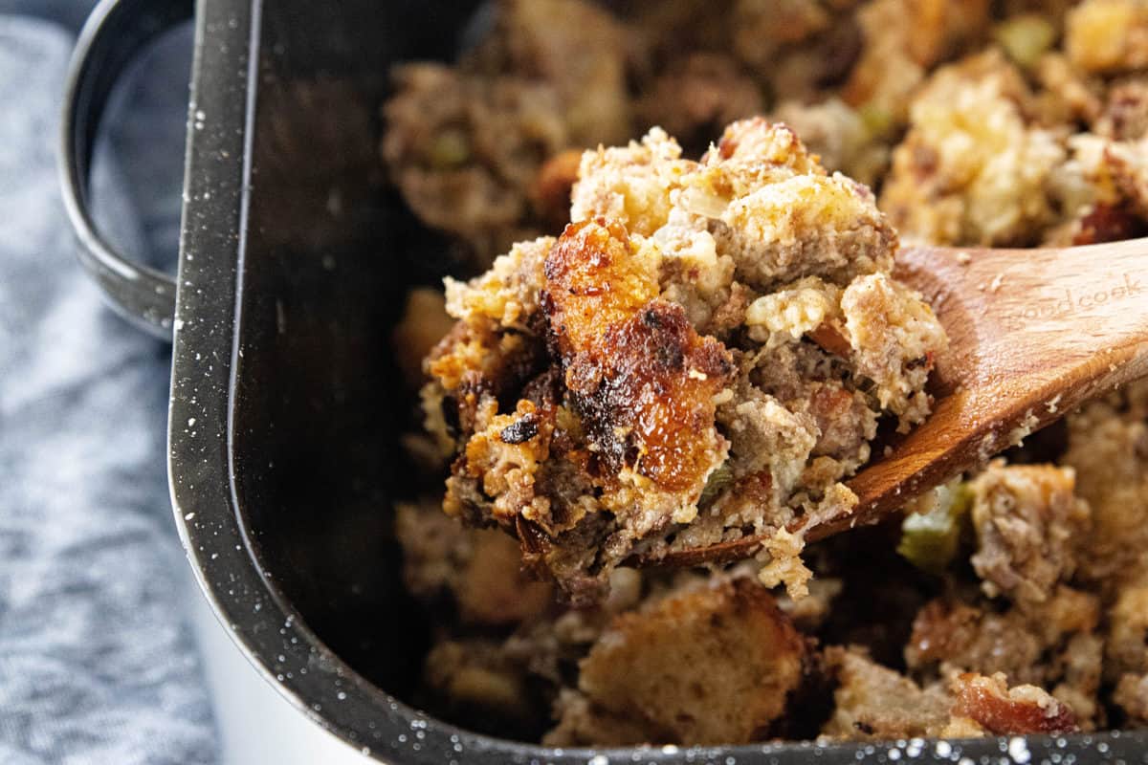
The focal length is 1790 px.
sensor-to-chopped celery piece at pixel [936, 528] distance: 34.2 cm
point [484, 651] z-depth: 37.3 cm
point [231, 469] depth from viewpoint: 29.2 cm
